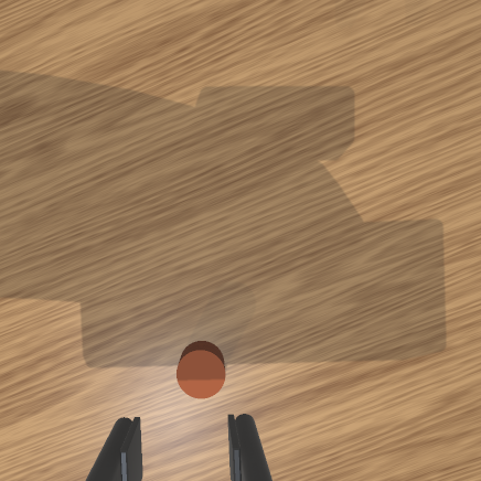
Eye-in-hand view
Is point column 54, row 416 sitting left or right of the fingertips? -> left
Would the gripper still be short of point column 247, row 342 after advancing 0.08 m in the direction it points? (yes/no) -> yes
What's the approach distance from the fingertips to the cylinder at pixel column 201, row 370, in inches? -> 4.7 in
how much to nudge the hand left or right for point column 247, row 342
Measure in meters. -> 0.039 m right
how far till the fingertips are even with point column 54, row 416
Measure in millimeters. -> 150 mm
